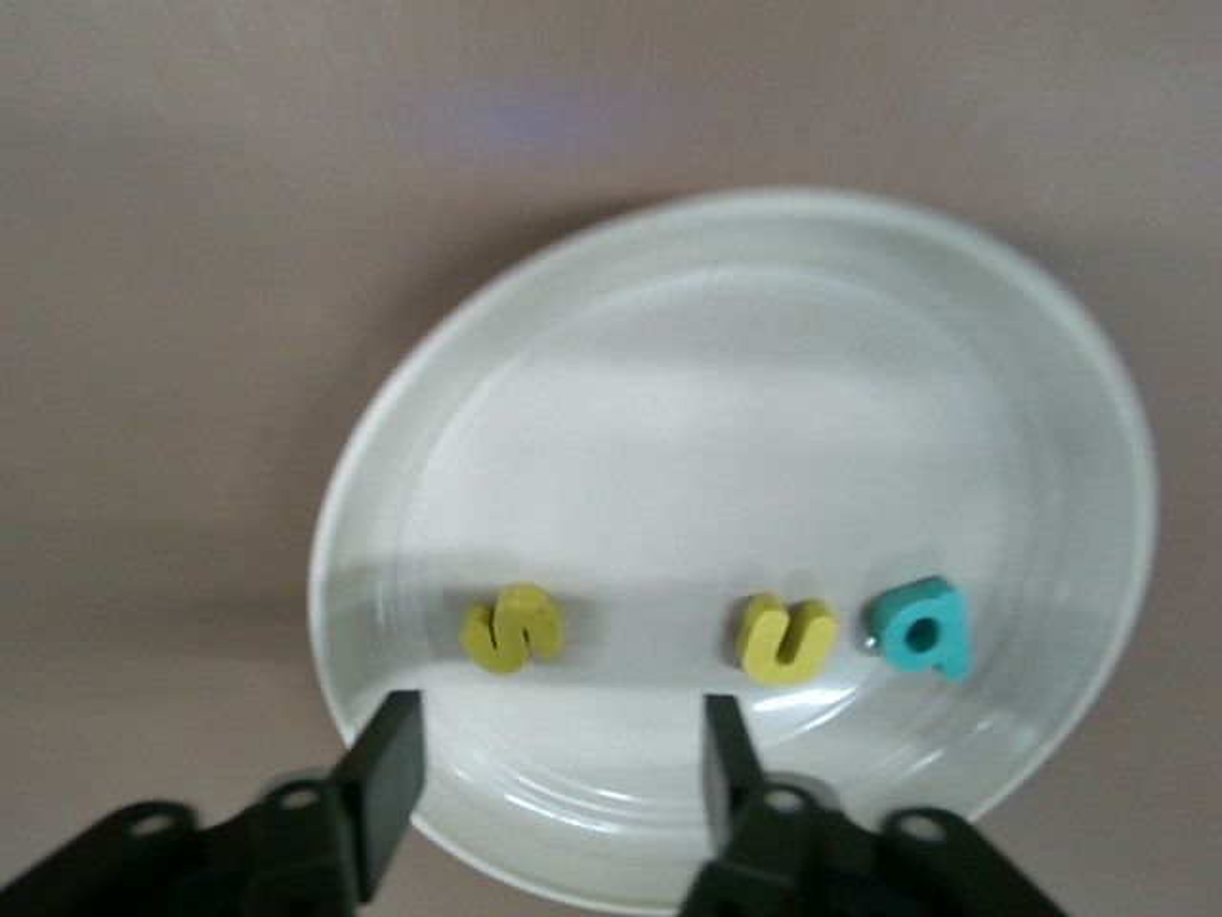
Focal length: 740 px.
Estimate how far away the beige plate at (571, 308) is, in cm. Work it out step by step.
Physical span ≈ 19.2 cm
Edges: (317, 669), (1141, 413)
Apparent span = √((1141 − 317)² + (669 − 413)²) = 863 px
Depth = focal length × physical span ÷ apparent span = 740 × 19.2 ÷ 863 = 16.5 cm
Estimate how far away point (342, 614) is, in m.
0.17
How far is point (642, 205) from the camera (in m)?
0.16
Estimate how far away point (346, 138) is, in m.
0.15
